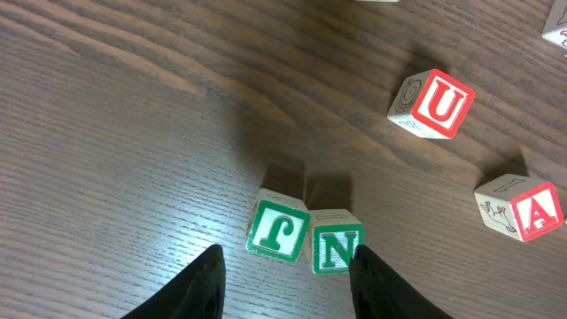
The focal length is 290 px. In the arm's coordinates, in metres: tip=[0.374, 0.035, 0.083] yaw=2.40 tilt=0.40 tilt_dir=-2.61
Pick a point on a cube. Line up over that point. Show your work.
Cube: at (278, 224)
Going straight down, the gripper lands at: (269, 214)
Gap right in the picture ~ 0.005 m
Gap up in the picture ~ -0.006 m
Picture right, in the arm's axes = (cos(yaw), sin(yaw)) = (cos(2.40), sin(2.40)) = (-0.737, 0.675)
Picture up, in the arm's axes = (-sin(yaw), cos(yaw)) = (-0.675, -0.737)
Move = gap right * picture right + gap up * picture up = 0.005 * (-0.737, 0.675) + (-0.006) * (-0.675, -0.737) = (0.000, 0.008) m
Goal = tip + move = (0.374, 0.035) + (0.000, 0.008) = (0.374, 0.043) m
Length of the move = sqrt(0.000**2 + 0.008**2) = 0.008 m
Lined up before the move (within 0.02 m)? 0.008 < 0.02, so yes
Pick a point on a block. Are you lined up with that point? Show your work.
Block: at (434, 100)
Going straight down, the gripper lands at: (269, 214)
Gap right in the picture ~ 0.092 m
Gap up in the picture ~ 0.063 m
Picture right, in the arm's axes = (cos(yaw), sin(yaw)) = (cos(2.40), sin(2.40)) = (-0.737, 0.675)
Picture up, in the arm's axes = (-sin(yaw), cos(yaw)) = (-0.675, -0.737)
Move = gap right * picture right + gap up * picture up = 0.092 * (-0.737, 0.675) + 0.063 * (-0.675, -0.737) = (-0.110, 0.016) m
Goal = tip + move = (0.374, 0.035) + (-0.110, 0.016) = (0.264, 0.051) m
Length of the move = sqrt((-0.110)**2 + 0.016**2) = 0.111 m
Lined up (within 0.02 m)? 0.111 >= 0.02, so no
